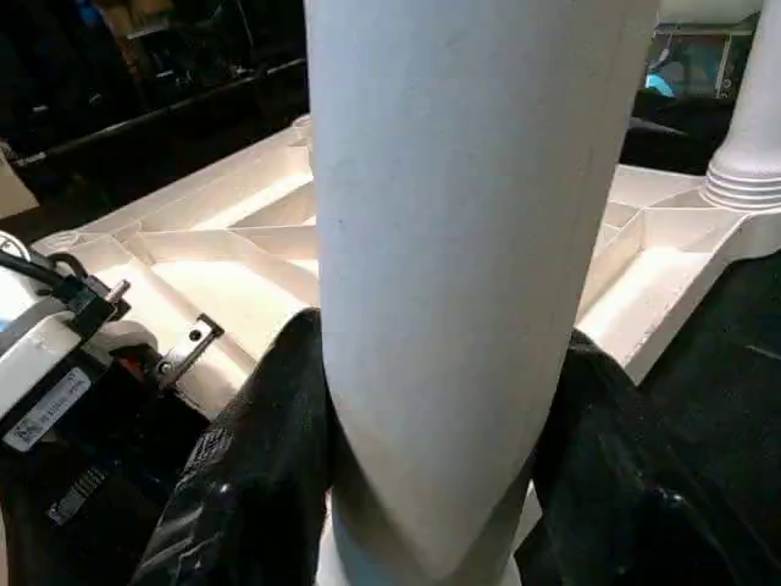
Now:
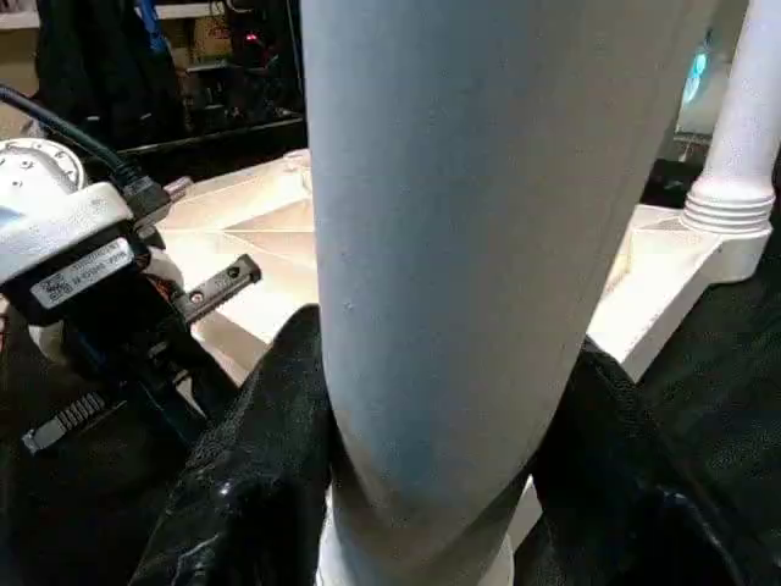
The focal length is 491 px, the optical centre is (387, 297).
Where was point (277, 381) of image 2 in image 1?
on the gripper
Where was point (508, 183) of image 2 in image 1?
out of view
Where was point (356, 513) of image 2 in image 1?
on the gripper
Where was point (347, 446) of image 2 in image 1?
on the gripper
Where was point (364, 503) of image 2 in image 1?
on the gripper
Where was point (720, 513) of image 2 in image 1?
on the gripper
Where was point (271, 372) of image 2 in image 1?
on the gripper
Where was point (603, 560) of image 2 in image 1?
on the gripper
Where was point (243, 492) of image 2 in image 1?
on the gripper
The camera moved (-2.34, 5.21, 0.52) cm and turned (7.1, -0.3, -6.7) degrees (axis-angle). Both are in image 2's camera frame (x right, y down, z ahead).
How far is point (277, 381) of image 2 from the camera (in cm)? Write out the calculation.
Match in image 1: it moves with the camera, so can't triangulate
Estimated depth ≈ 6.8 cm
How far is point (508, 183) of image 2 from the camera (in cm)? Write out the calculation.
Match in image 1: out of view, so can't triangulate
Estimated depth ≈ 4.4 cm
